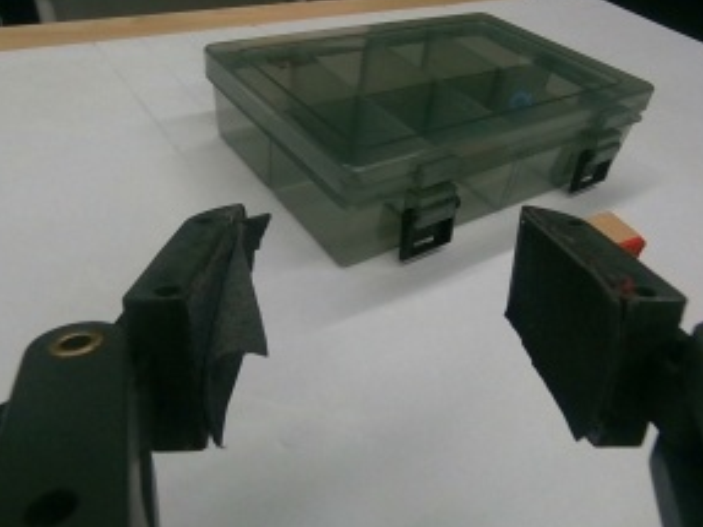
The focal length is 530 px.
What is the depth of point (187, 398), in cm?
8.2
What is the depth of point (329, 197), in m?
0.20
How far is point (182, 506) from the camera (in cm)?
14.6
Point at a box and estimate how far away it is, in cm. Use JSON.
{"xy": [363, 148], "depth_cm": 20.3}
